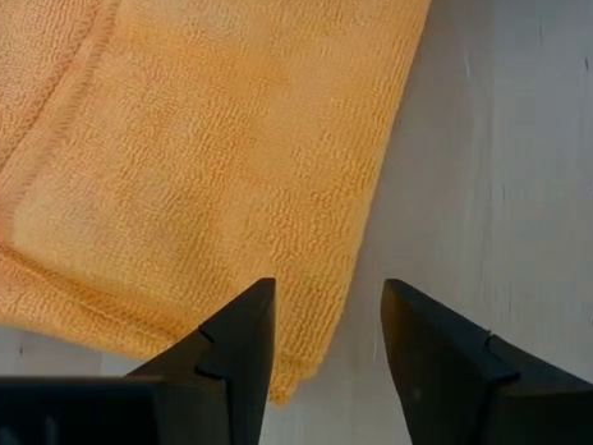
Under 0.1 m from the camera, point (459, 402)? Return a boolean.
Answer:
true
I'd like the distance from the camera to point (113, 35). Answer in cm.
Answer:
15.9 cm
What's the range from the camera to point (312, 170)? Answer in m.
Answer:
0.145 m
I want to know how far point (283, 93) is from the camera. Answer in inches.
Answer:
6.0 in
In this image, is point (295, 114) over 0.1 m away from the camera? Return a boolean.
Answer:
true
